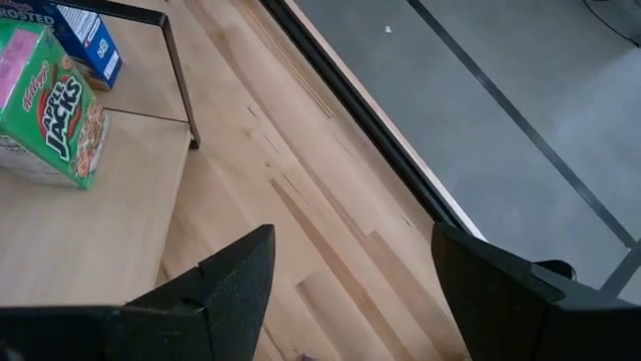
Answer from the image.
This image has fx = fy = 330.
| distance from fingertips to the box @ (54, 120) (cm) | 24.1 |
